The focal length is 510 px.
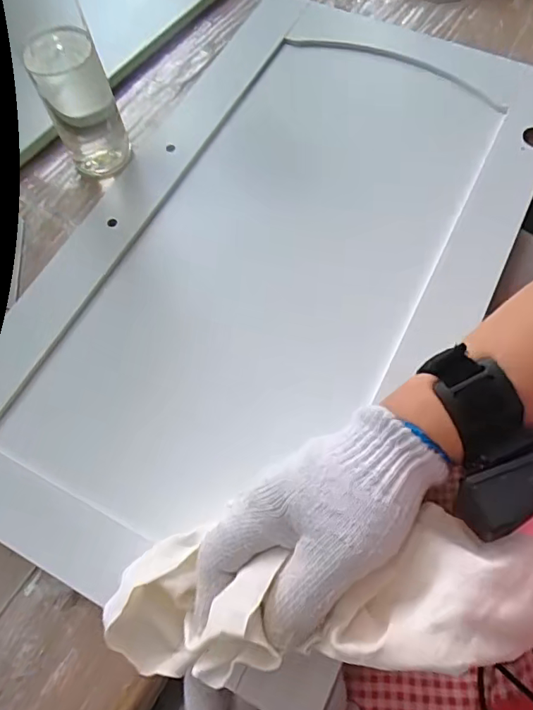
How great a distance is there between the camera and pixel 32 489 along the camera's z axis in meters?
0.371

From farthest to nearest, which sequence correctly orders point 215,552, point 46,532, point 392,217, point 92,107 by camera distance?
point 392,217
point 92,107
point 46,532
point 215,552

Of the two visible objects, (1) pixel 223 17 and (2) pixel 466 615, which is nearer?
(2) pixel 466 615

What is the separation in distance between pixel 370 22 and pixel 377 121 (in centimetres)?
9.7

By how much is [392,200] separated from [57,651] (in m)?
0.574

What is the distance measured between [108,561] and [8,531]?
2.74 inches

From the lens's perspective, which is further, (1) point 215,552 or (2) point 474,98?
(2) point 474,98

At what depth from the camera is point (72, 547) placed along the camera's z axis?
351 millimetres

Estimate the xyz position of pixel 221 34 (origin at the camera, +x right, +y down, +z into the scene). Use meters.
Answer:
(-0.049, -0.348, 0.553)

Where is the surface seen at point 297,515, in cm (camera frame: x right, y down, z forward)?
(1.5, 7.9, 25.1)

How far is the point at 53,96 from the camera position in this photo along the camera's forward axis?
415 mm

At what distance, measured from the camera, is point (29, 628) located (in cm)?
33.0

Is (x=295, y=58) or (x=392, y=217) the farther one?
(x=392, y=217)

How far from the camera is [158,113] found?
0.510 meters

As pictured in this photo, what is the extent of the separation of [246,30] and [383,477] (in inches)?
20.32

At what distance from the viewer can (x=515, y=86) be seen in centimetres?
48.4

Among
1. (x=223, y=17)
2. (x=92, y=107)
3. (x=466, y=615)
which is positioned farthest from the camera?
(x=223, y=17)

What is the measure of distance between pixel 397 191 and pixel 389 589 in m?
0.497

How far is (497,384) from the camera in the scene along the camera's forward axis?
262 mm

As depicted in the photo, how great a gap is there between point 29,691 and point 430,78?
23.77 inches

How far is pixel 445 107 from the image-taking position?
517 mm

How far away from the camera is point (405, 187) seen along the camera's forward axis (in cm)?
61.9

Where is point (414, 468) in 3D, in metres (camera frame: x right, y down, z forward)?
(0.074, 0.057, 0.256)
